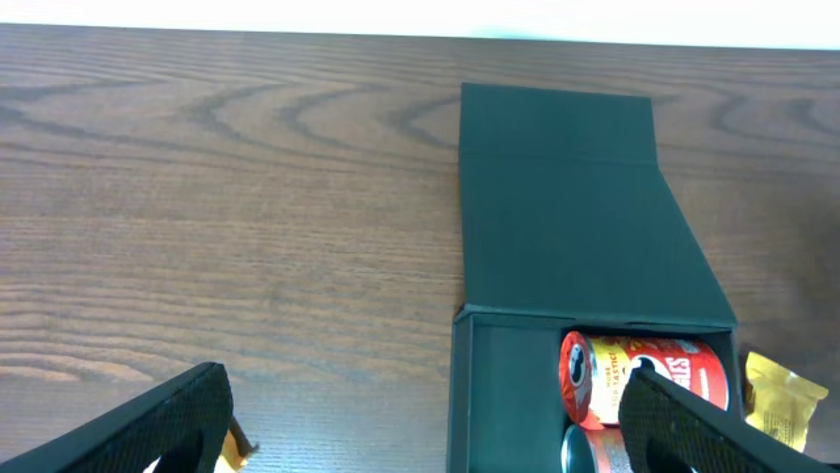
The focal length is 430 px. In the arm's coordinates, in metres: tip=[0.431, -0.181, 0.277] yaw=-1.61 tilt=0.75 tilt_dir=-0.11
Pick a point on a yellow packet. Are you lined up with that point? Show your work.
Yellow packet: at (782, 396)
Spot straight below the gripper: (399, 370)
Error right in the image ≈ 0.327 m
Error up in the image ≈ -0.019 m
Image right, in the arm's axes = (cos(yaw), sin(yaw)) = (cos(-1.61), sin(-1.61)) = (-0.039, -0.999)
Image up, in the arm's axes = (-sin(yaw), cos(yaw)) = (0.999, -0.039)
Move = error right × image right + error up × image up = 0.327 × (-0.039, -0.999) + (-0.019) × (0.999, -0.039) = (-0.032, -0.326) m
Goal = tip + move = (0.431, -0.181) + (-0.032, -0.326) = (0.399, -0.507) m
Length of the move = √((-0.032)² + (-0.326)²) = 0.328 m
Lined up (within 0.02 m)? 0.328 ≥ 0.02, so no
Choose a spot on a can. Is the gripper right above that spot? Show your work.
Can: at (599, 359)
Spot straight below the gripper: (399, 370)
Error right in the image ≈ 0.144 m
Error up in the image ≈ 0.010 m
Image right, in the arm's axes = (cos(yaw), sin(yaw)) = (cos(-1.61), sin(-1.61)) = (-0.039, -0.999)
Image up, in the arm's axes = (-sin(yaw), cos(yaw)) = (0.999, -0.039)
Move = error right × image right + error up × image up = 0.144 × (-0.039, -0.999) + 0.010 × (0.999, -0.039) = (0.004, -0.144) m
Goal = tip + move = (0.431, -0.181) + (0.004, -0.144) = (0.435, -0.325) m
Length of the move = √(0.004² + (-0.144)²) = 0.144 m
Lined up (within 0.02 m)? 0.144 ≥ 0.02, so no
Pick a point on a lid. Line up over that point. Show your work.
Lid: at (582, 248)
Spot straight below the gripper: (399, 370)
Error right in the image ≈ 0.143 m
Error up in the image ≈ 0.095 m
Image right, in the arm's axes = (cos(yaw), sin(yaw)) = (cos(-1.61), sin(-1.61)) = (-0.039, -0.999)
Image up, in the arm's axes = (-sin(yaw), cos(yaw)) = (0.999, -0.039)
Move = error right × image right + error up × image up = 0.143 × (-0.039, -0.999) + 0.095 × (0.999, -0.039) = (0.089, -0.147) m
Goal = tip + move = (0.431, -0.181) + (0.089, -0.147) = (0.520, -0.328) m
Length of the move = √(0.089² + (-0.147)²) = 0.172 m
Lined up already (within 0.02 m)? 0.172 ≥ 0.02, so no
